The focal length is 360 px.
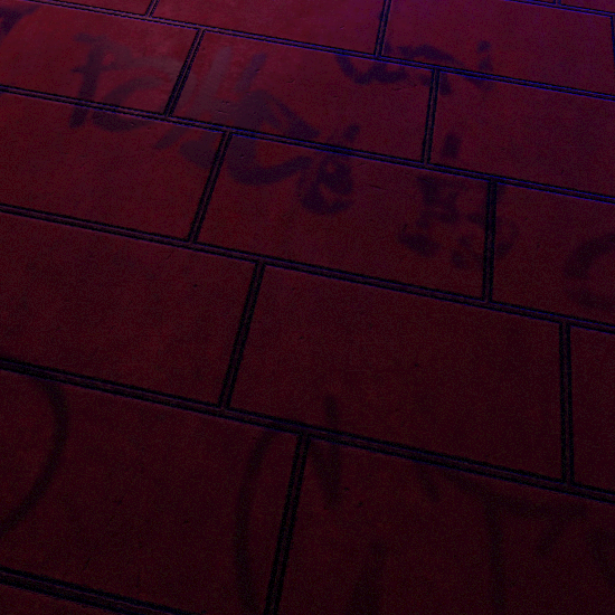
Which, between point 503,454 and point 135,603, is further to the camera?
point 503,454

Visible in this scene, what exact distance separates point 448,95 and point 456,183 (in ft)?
1.38

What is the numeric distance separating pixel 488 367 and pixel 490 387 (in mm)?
61

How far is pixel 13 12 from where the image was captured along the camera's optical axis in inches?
59.3

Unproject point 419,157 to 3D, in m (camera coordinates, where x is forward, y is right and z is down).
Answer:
(1.35, 0.42, -0.56)

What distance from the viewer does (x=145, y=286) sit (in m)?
1.15

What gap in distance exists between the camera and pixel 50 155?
1290mm

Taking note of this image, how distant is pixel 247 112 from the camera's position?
1.39 meters

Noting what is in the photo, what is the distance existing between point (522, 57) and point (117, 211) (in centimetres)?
175

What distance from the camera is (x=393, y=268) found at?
1204mm

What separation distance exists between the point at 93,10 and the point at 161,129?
0.73 m

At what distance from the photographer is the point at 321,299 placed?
45.7 inches

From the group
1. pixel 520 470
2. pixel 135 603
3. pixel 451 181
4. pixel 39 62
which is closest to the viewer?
pixel 135 603

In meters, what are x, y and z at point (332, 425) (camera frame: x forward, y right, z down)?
(1.04, 0.07, 0.34)

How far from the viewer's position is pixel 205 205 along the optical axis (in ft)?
4.10

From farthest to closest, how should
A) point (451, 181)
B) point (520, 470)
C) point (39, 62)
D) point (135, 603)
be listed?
point (39, 62) → point (451, 181) → point (520, 470) → point (135, 603)

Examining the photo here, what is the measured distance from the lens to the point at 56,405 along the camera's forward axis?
40.4 inches

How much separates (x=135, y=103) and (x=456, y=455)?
1673mm

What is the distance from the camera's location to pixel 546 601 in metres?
0.93

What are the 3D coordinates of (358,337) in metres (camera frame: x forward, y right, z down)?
(1.13, 0.16, 0.09)

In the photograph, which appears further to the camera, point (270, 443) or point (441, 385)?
point (441, 385)

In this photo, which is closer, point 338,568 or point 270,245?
point 338,568

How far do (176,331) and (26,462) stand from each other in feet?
1.74
